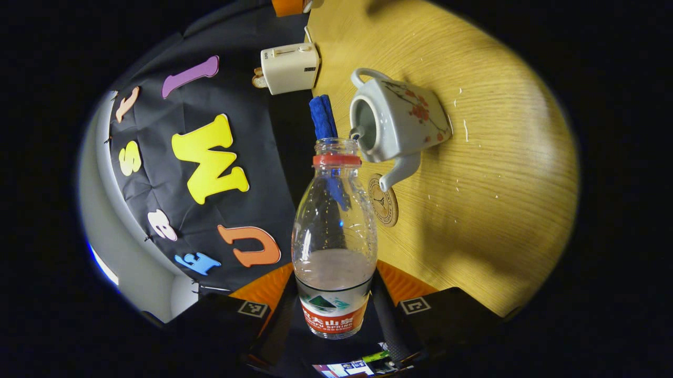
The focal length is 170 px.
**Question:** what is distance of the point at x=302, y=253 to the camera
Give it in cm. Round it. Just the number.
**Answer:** 10

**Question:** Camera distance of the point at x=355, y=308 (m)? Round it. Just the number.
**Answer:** 0.10

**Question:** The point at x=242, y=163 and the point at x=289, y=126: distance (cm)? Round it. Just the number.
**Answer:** 24

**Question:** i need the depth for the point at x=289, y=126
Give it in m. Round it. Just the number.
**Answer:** 0.55

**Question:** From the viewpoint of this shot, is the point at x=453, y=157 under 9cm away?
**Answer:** No.

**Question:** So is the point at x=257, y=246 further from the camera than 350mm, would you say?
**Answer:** Yes.

